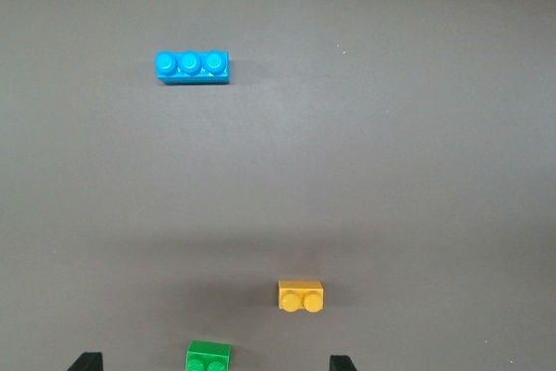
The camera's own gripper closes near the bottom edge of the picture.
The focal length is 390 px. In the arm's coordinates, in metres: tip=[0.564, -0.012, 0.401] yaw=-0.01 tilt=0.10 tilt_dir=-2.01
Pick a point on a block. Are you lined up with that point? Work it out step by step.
Block: at (189, 66)
Going straight down, the gripper lands at: (246, 210)
Error right in the picture ≈ -0.067 m
Error up in the picture ≈ 0.195 m
Picture right, in the arm's axes = (cos(yaw), sin(yaw)) = (cos(-0.01), sin(-0.01)) = (1.000, -0.010)
Picture up, in the arm's axes = (-sin(yaw), cos(yaw)) = (0.010, 1.000)
Move = error right × picture right + error up × picture up = -0.067 × (1.000, -0.010) + 0.195 × (0.010, 1.000) = (-0.065, 0.196) m
Goal = tip + move = (0.564, -0.012) + (-0.065, 0.196) = (0.499, 0.184) m
Length of the move = √((-0.065)² + 0.196²) = 0.206 m
Lined up (within 0.02 m)? 0.206 ≥ 0.02, so no
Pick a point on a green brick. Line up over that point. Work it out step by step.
Green brick: at (209, 357)
Going straight down, the gripper lands at: (246, 210)
Error right in the picture ≈ -0.056 m
Error up in the picture ≈ -0.210 m
Picture right, in the arm's axes = (cos(yaw), sin(yaw)) = (cos(-0.01), sin(-0.01)) = (1.000, -0.010)
Picture up, in the arm's axes = (-sin(yaw), cos(yaw)) = (0.010, 1.000)
Move = error right × picture right + error up × picture up = -0.056 × (1.000, -0.010) + (-0.210) × (0.010, 1.000) = (-0.058, -0.209) m
Goal = tip + move = (0.564, -0.012) + (-0.058, -0.209) = (0.506, -0.221) m
Length of the move = √((-0.058)² + (-0.209)²) = 0.217 m
Lined up to begin with (within 0.02 m)? 0.217 ≥ 0.02, so no
